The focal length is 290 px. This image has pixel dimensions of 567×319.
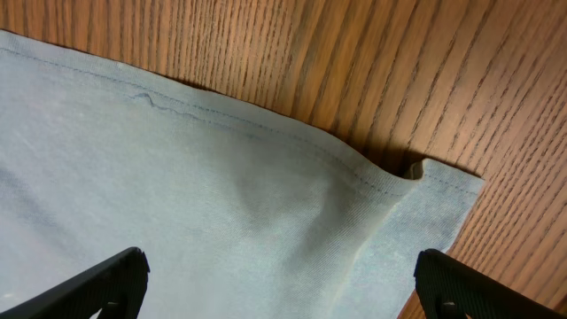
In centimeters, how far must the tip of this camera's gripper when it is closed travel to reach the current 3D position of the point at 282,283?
10.4

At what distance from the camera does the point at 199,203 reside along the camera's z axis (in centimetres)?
17.1

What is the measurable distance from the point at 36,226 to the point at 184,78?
14.9 cm

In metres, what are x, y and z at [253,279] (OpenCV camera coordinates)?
(-0.018, 0.080, 0.189)

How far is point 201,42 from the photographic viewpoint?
0.138 meters

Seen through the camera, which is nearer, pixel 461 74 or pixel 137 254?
pixel 137 254

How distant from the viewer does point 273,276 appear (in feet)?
0.611

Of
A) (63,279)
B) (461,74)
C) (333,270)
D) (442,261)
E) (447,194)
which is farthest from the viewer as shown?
(63,279)

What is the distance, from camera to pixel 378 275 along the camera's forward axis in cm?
17.8

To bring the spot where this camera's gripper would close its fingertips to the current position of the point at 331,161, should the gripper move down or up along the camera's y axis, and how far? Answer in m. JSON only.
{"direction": "up", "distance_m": 0.033}

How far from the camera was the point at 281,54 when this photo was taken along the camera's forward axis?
0.137 meters

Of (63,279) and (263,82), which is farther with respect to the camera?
(63,279)

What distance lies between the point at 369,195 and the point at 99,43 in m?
0.160

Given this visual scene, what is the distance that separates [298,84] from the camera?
141 mm

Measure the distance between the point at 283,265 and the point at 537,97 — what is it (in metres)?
0.160

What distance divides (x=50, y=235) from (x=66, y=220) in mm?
20

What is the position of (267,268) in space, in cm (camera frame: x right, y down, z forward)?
(-0.9, 7.0, 18.4)

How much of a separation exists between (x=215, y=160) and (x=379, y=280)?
12.5cm

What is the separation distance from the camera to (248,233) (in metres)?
0.176

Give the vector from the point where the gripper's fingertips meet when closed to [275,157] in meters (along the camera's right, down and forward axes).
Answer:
(-0.003, -0.035, 0.061)

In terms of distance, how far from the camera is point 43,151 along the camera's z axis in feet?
0.551

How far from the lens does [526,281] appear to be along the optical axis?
6.69 inches

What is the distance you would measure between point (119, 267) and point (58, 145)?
0.127m

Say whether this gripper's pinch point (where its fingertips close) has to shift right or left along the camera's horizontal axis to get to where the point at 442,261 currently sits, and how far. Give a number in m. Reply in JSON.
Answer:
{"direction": "right", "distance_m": 0.046}

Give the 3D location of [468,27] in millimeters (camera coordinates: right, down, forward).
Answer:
(82, -58, 125)

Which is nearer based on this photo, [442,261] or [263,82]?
[442,261]

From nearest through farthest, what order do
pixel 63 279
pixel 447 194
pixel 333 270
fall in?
pixel 447 194 → pixel 333 270 → pixel 63 279
